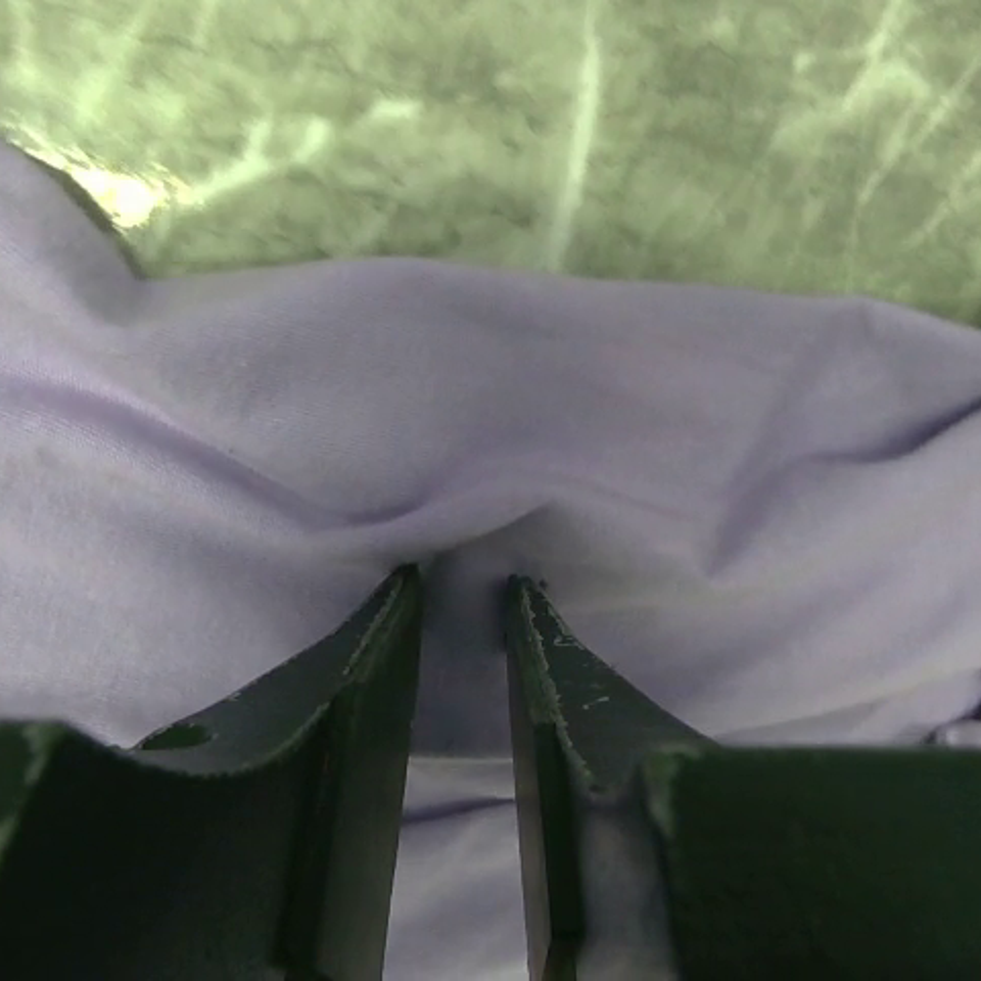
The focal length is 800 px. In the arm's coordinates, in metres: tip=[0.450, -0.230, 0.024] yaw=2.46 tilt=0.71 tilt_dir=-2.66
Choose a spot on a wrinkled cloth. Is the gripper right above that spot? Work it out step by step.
Wrinkled cloth: at (834, 520)
Spot straight below the gripper: (457, 585)
Error right in the picture ≈ 0.074 m
Error up in the picture ≈ 0.011 m
Picture right, in the arm's axes = (cos(yaw), sin(yaw)) = (cos(2.46), sin(2.46)) = (-0.777, 0.630)
Picture up, in the arm's axes = (-sin(yaw), cos(yaw)) = (-0.630, -0.777)
Move = error right × picture right + error up × picture up = 0.074 × (-0.777, 0.630) + 0.011 × (-0.630, -0.777) = (-0.064, 0.038) m
Goal = tip + move = (0.450, -0.230) + (-0.064, 0.038) = (0.386, -0.192) m
Length of the move = √((-0.064)² + 0.038²) = 0.074 m
Lined up (within 0.02 m)? 0.074 ≥ 0.02, so no
